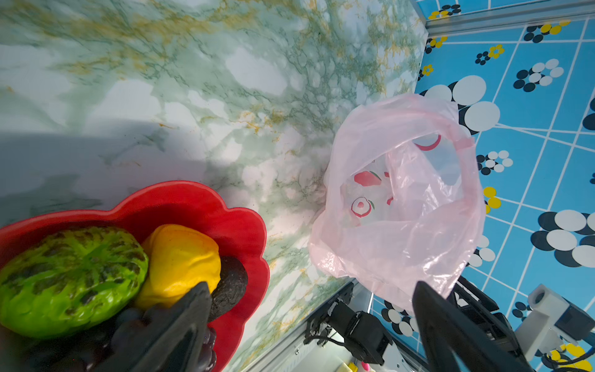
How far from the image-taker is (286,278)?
0.40 m

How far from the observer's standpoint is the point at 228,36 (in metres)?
0.22

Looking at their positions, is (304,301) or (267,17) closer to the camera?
(267,17)

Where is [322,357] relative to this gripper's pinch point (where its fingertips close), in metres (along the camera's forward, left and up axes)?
(0.519, -0.036, -0.457)

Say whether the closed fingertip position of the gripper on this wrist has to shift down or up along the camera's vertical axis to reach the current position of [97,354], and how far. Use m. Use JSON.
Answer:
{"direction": "down", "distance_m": 0.055}

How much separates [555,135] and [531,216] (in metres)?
0.19

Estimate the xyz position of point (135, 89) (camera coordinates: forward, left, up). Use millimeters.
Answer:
(175, 148, 66)

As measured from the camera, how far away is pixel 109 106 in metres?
0.17

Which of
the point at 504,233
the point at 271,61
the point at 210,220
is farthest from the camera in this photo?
the point at 504,233

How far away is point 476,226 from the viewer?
0.21 m

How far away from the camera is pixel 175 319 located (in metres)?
0.07

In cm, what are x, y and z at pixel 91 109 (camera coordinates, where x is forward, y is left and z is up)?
(16.0, 16.9, 4.5)

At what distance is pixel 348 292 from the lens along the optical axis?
62.8 cm

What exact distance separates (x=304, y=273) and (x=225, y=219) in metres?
0.27

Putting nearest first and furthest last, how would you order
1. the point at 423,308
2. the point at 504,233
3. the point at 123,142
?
1. the point at 423,308
2. the point at 123,142
3. the point at 504,233

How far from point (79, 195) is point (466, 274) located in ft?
2.78

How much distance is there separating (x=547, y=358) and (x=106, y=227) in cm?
90.6

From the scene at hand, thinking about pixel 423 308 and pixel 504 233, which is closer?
pixel 423 308

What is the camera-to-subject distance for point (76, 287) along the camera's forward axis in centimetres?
12.6

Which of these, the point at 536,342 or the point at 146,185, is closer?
the point at 146,185

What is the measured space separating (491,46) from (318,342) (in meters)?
0.88

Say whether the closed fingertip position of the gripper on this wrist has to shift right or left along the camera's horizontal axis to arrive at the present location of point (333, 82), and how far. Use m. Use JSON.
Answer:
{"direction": "right", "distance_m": 0.041}

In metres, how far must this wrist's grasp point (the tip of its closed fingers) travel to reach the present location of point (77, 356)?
0.15

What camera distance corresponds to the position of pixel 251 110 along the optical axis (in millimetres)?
258

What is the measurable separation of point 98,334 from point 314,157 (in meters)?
0.30

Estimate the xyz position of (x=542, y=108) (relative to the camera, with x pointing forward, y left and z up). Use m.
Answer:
(0.507, -0.566, 0.146)

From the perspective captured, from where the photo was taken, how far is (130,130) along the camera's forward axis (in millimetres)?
180
